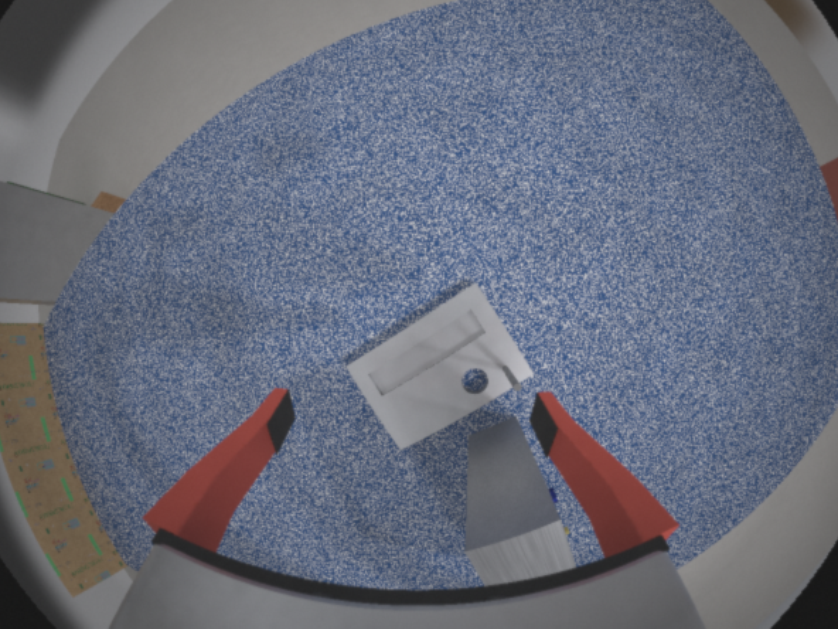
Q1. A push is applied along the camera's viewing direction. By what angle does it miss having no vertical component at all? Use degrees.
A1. 81

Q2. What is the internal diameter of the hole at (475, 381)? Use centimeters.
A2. 2.1

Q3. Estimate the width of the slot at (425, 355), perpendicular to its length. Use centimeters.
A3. 2.2

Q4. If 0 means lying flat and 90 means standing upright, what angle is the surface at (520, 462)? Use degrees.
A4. 90

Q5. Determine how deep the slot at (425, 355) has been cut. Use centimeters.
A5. 0.5

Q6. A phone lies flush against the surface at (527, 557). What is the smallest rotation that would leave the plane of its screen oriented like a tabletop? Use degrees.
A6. 0

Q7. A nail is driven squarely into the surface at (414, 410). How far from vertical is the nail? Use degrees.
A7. 0

